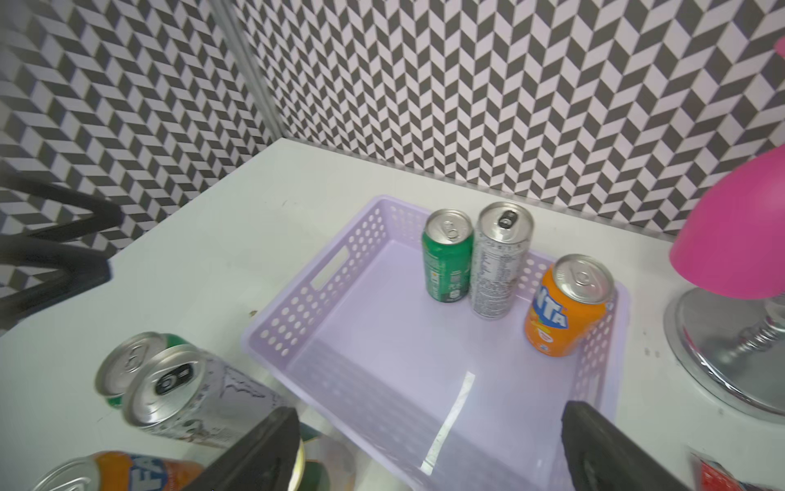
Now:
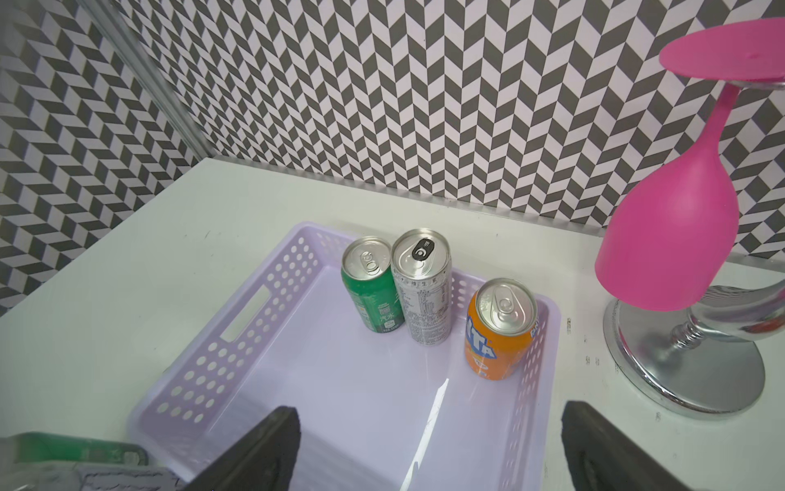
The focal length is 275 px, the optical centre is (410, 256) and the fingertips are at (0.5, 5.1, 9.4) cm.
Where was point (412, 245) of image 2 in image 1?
[497, 215]
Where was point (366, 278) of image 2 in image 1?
[448, 243]
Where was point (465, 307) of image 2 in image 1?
[531, 284]
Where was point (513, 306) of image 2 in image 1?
[590, 279]
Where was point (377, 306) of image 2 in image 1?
[449, 272]
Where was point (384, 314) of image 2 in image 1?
[453, 282]
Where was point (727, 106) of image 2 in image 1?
out of view
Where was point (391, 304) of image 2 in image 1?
[462, 273]
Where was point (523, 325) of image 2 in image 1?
[600, 296]
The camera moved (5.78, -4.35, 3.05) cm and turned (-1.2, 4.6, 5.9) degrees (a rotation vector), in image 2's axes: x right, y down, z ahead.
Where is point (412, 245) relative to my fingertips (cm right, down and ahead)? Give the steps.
In image 1: (497, 215)
Lens distortion: small
With the camera's turn undone = (497, 215) rotated by (1.2, -4.6, -5.9) degrees = (469, 203)
Parallax in x = 469 − 412 = 57 px
Pixels from centre = 469 − 410 = 59 px
Depth = (focal length × move right − pixels from centre × move ahead) / parallax = (275 × 5.78 − 59 × 3.05) / 57 = (1589.5 − 179.95) / 57 = 1409.55 / 57 = 24.7 cm
Right of the camera = (x − centre x) × depth / focal length = (412 − 410) × 24.7 / 275 = 0.2 cm
Down from the camera = (y − centre y) × depth / focal length = (245 − 256) × 24.7 / 275 = -1.0 cm
Offset = (right, down, depth) − fingertips = (0.2, -1.0, 24.7) − (0.5, 5.1, 9.4) = (-0.3, -6.1, 15.3) cm
Between the fingers? no
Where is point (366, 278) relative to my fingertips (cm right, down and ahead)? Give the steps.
In image 1: (448, 243)
Lens distortion: small
With the camera's turn undone = (448, 243) rotated by (1.2, -4.6, -5.9) degrees = (424, 235)
Parallax in x = 424 − 366 = 58 px
Pixels from centre = 424 − 410 = 14 px
Depth = (focal length × move right − pixels from centre × move ahead) / parallax = (275 × 5.78 − 14 × 3.05) / 58 = (1589.5 − 42.7) / 58 = 1546.8 / 58 = 26.7 cm
Right of the camera = (x − centre x) × depth / focal length = (366 − 410) × 26.7 / 275 = -4.3 cm
Down from the camera = (y − centre y) × depth / focal length = (278 − 256) × 26.7 / 275 = 2.1 cm
Offset = (right, down, depth) − fingertips = (-4.3, 2.1, 26.7) − (0.5, 5.1, 9.4) = (-4.8, -3.0, 17.3) cm
Between the fingers? no
